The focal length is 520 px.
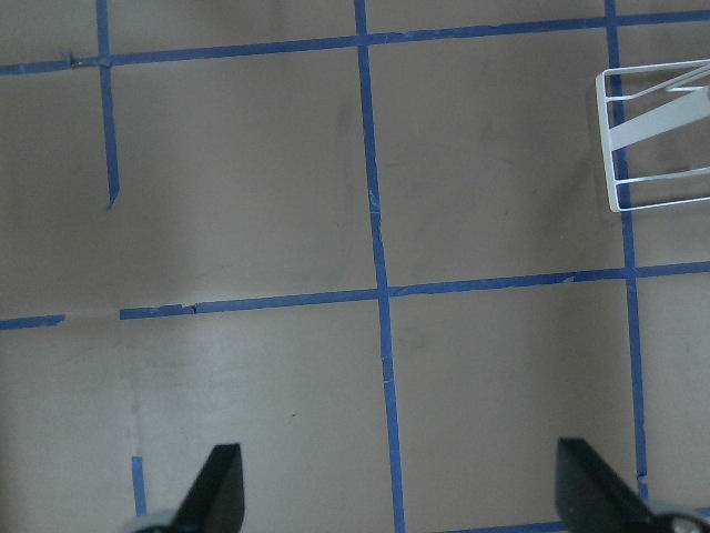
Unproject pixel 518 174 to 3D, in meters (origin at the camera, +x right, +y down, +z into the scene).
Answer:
(0.154, -0.088, 0.493)

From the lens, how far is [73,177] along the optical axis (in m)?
0.489

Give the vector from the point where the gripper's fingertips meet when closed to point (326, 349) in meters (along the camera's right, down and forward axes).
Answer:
(-0.041, 0.021, 0.334)

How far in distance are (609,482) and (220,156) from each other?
17.49 inches

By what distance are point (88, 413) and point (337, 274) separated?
0.897 ft

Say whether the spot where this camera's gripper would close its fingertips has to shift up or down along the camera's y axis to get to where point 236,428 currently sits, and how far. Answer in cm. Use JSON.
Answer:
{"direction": "down", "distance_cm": 9.7}

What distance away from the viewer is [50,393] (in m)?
0.492

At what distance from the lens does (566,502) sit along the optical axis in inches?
5.45

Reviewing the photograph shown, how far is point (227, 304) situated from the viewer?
49.2cm

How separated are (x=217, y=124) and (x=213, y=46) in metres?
0.075

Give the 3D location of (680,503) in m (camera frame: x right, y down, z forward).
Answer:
(0.316, 0.231, 0.500)

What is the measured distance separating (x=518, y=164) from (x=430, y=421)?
259 millimetres

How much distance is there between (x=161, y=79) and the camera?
488mm

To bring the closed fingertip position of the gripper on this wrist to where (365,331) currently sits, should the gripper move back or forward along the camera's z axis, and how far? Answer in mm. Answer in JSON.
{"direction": "forward", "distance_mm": 334}

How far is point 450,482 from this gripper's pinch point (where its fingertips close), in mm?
377

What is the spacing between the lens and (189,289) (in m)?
0.492

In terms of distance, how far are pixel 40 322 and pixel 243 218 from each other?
0.218 m

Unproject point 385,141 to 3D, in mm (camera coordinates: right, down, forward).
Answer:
(27, -119, 491)

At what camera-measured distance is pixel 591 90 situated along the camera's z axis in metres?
0.492

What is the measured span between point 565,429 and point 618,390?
6.4 centimetres

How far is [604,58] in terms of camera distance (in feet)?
1.613

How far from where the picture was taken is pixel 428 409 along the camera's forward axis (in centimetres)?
49.6
